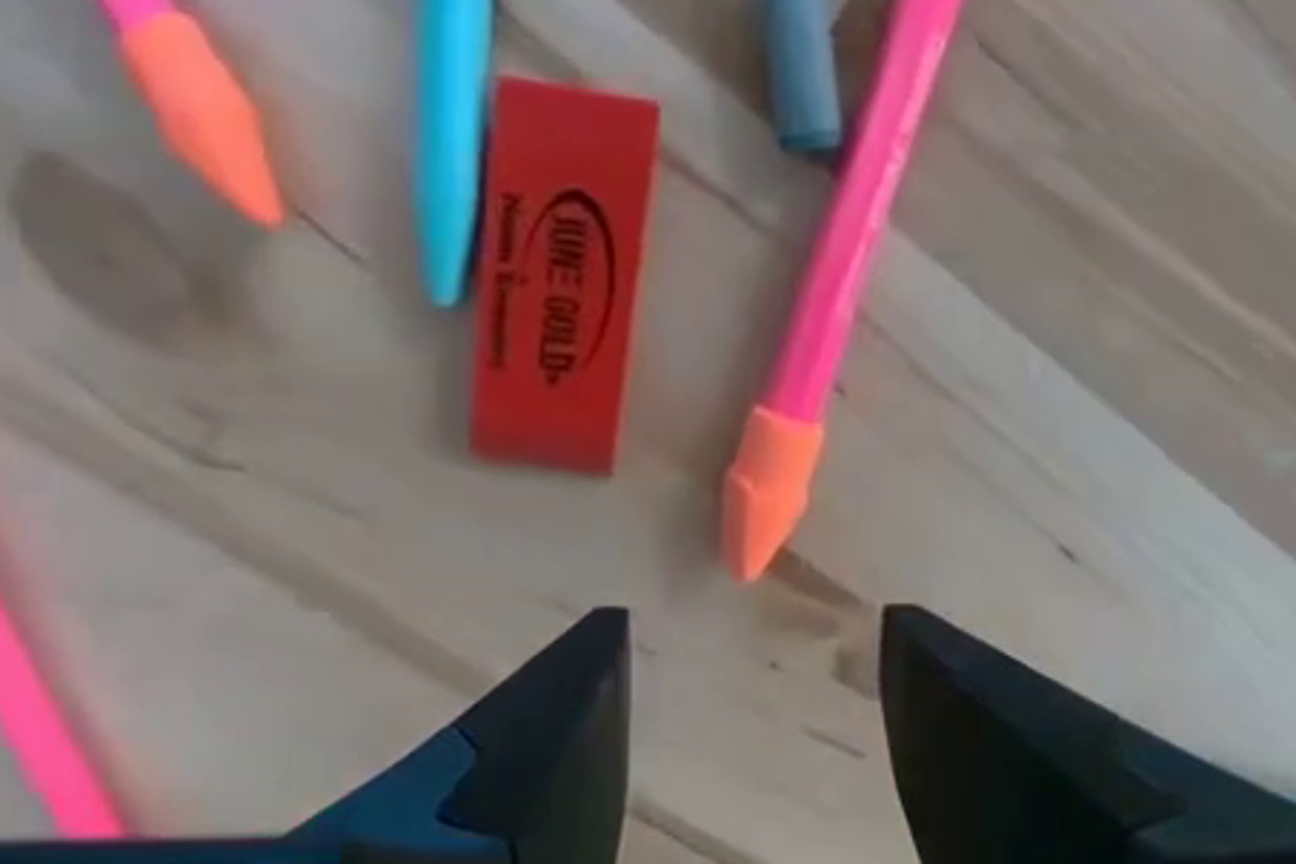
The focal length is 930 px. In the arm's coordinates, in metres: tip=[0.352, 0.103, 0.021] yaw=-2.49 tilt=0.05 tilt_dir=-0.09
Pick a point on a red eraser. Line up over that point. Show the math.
Red eraser: at (556, 270)
Going straight down, the gripper lands at: (759, 562)
Gap right in the picture ≈ -0.028 m
Gap up in the picture ≈ 0.040 m
Picture right, in the arm's axes = (cos(yaw), sin(yaw)) = (cos(-2.49), sin(-2.49)) = (-0.795, -0.606)
Picture up, in the arm's axes = (-sin(yaw), cos(yaw)) = (0.606, -0.795)
Move = gap right · picture right + gap up · picture up = -0.028 · (-0.795, -0.606) + 0.040 · (0.606, -0.795) = (0.046, -0.015) m
New position = tip + move = (0.352, 0.103) + (0.046, -0.015) = (0.398, 0.088) m
Length of the move = √(0.046² + (-0.015)²) = 0.048 m
Lined up to begin with (within 0.02 m)? 0.048 ≥ 0.02, so no
